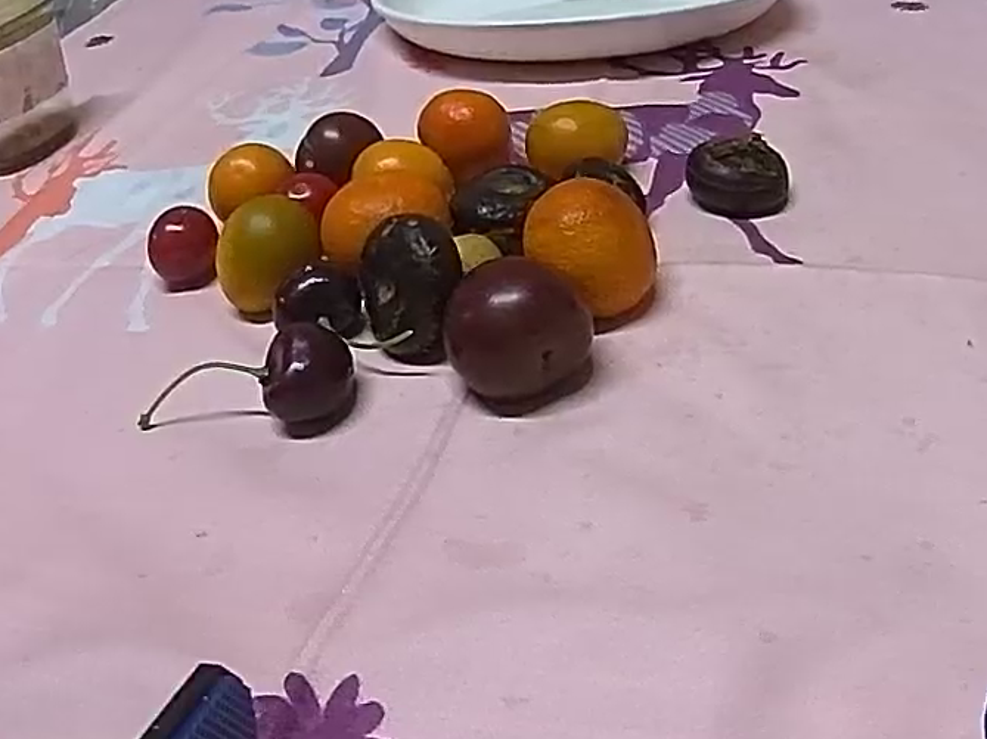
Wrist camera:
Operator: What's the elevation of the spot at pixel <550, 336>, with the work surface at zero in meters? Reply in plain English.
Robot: Its height is 0.019 metres.
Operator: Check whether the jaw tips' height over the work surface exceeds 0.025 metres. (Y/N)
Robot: Y
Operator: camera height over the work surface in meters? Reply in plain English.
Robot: The camera is at 0.163 metres.
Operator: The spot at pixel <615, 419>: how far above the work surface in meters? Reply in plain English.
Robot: It's 0.000 metres up.
